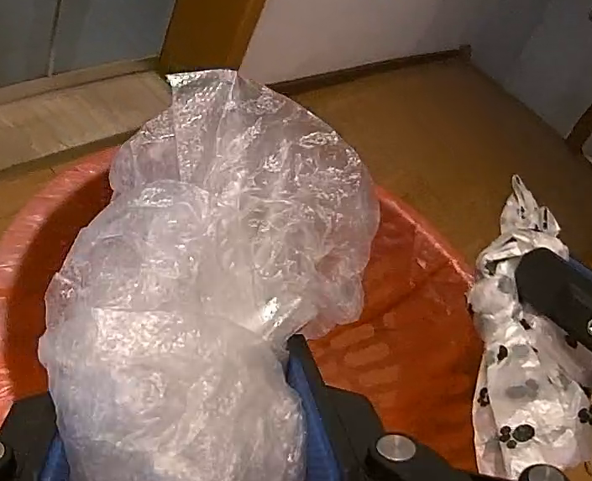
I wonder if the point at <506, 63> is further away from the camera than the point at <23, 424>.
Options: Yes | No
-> Yes
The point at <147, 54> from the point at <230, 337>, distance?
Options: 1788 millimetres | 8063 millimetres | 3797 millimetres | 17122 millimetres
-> 1788 millimetres
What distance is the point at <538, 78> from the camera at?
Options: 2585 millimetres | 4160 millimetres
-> 4160 millimetres
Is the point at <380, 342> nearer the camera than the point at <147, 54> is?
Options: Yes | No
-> Yes
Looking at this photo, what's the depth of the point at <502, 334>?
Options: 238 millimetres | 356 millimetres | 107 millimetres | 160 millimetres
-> 160 millimetres
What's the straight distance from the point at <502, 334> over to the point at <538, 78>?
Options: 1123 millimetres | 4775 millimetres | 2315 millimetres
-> 4775 millimetres
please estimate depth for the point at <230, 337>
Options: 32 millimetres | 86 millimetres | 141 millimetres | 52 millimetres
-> 86 millimetres
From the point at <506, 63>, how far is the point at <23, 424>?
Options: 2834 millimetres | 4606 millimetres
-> 4606 millimetres
